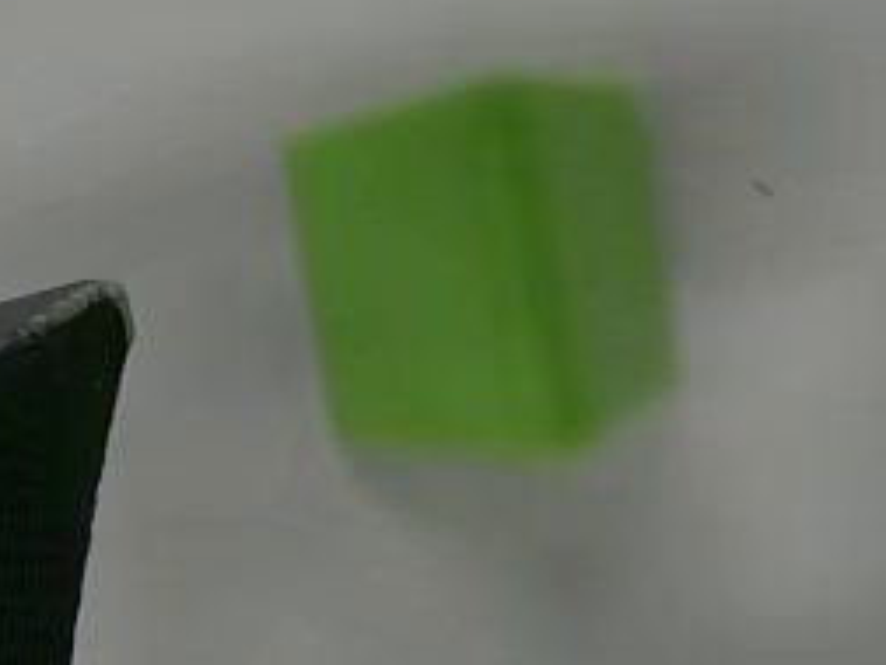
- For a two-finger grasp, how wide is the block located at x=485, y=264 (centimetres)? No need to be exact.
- 3 cm
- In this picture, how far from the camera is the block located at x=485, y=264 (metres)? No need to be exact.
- 0.12 m
